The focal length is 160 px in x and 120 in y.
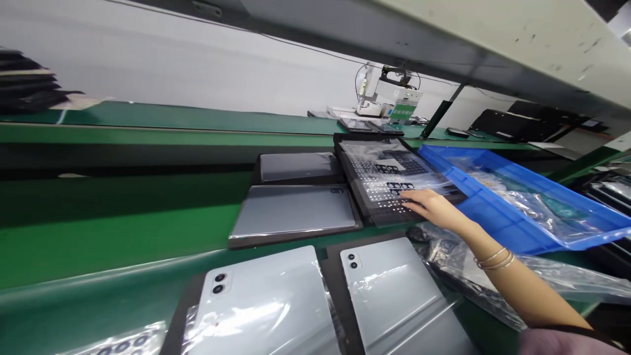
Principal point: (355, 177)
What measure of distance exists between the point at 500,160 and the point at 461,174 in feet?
1.14

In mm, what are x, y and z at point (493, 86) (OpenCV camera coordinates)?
(725, -635, 823)

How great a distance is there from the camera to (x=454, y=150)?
2.034ft

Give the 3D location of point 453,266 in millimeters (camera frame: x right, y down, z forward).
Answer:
(199, 243, 322)

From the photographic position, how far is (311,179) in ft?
1.56

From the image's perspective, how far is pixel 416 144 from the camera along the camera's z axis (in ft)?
3.45

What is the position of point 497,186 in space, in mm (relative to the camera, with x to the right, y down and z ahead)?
(519, 42, 575)

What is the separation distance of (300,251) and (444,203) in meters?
0.29

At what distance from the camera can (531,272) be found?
0.23 meters

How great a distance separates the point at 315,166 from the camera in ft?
1.72

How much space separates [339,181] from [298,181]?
11.9 cm

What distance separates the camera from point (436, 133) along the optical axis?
1.29 meters

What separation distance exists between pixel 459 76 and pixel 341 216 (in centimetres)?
100.6

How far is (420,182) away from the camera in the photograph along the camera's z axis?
0.45 m

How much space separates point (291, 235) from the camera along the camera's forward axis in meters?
0.32

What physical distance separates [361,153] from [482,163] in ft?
1.86

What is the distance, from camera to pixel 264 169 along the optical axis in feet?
1.51
